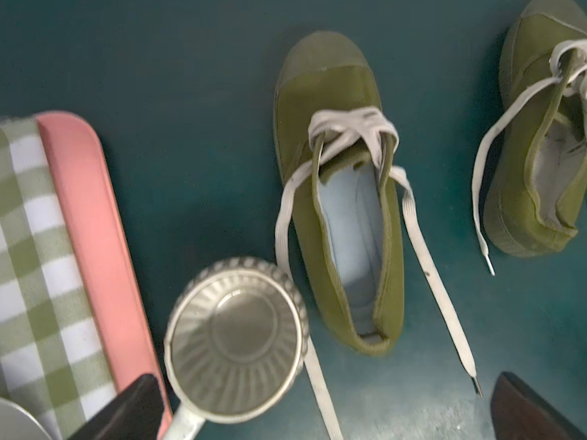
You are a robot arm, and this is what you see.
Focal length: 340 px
Rejecting the object shown higher in the frame, which of the insole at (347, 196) or the shoe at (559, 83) would be chosen? Answer: the insole
Which half of the frame is the worse place to drop a tool that must not touch the shoe, left or right? Answer: right
For a person facing the camera, which one is on their left, the insole or the shoe? Answer: the shoe
In top-left-origin pixel coordinates, would checking whether the y of the insole exceeds the y of the shoe return true? Answer: yes
